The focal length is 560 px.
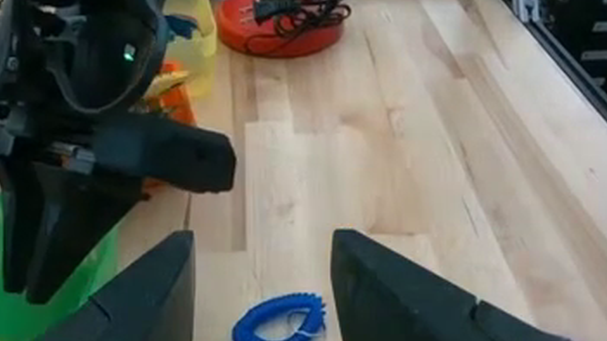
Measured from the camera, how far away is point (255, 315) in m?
0.358

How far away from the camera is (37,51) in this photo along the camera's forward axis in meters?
0.235

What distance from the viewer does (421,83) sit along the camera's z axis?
580 mm

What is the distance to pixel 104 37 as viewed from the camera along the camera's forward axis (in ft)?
0.861

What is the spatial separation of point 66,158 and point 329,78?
37.0 centimetres

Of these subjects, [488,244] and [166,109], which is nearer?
[488,244]

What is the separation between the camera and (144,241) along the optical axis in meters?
0.409

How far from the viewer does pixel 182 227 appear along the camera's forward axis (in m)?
0.421

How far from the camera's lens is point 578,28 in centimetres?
82.3

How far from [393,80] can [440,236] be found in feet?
0.689

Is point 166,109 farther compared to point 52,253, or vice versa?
point 166,109

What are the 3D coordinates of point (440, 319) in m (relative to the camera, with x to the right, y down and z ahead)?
(0.017, 0.019, 0.074)

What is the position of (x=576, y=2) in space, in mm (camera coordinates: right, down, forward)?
(358, -224, 798)

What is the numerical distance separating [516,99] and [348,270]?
1.678ft

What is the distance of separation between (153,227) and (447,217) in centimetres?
22.2

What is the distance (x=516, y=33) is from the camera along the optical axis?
666 mm

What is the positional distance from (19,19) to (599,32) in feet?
2.642

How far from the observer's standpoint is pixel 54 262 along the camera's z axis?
0.886ft

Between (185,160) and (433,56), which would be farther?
(433,56)

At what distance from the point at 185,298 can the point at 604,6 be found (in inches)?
33.78

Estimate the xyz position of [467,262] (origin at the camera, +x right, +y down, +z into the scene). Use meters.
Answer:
(0.111, 0.063, 0.411)

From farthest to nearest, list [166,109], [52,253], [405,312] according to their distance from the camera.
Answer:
[166,109]
[52,253]
[405,312]

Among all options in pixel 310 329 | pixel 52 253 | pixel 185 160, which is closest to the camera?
pixel 185 160
